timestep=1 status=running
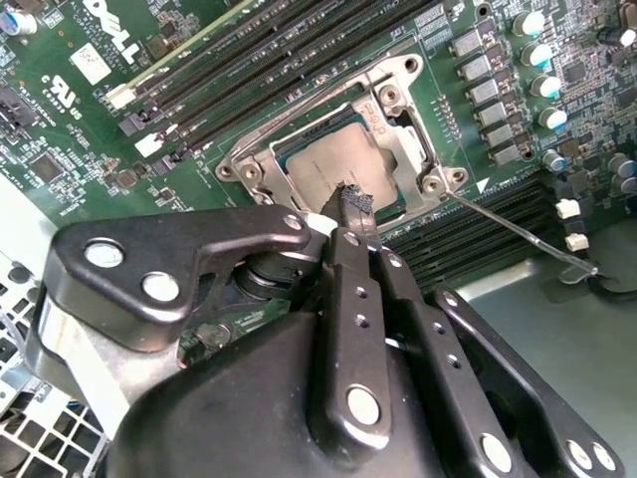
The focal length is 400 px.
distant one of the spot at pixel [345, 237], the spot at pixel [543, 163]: spot at pixel [543, 163]
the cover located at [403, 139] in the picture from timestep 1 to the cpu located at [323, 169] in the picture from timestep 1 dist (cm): 4
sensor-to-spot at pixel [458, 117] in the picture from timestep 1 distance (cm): 17
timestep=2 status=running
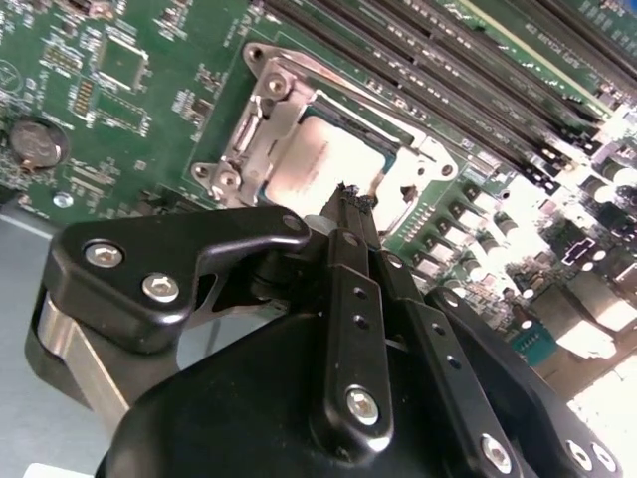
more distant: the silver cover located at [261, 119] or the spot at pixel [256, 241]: silver cover located at [261, 119]
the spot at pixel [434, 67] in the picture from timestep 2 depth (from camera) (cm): 15
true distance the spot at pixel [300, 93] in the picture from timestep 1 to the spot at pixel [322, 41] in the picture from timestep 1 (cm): 2
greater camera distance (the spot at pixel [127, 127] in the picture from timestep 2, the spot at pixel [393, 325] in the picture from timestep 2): spot at pixel [127, 127] in the picture from timestep 2
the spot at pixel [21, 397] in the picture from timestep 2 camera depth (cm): 13
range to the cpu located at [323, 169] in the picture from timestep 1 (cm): 18
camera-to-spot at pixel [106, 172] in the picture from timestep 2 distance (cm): 18
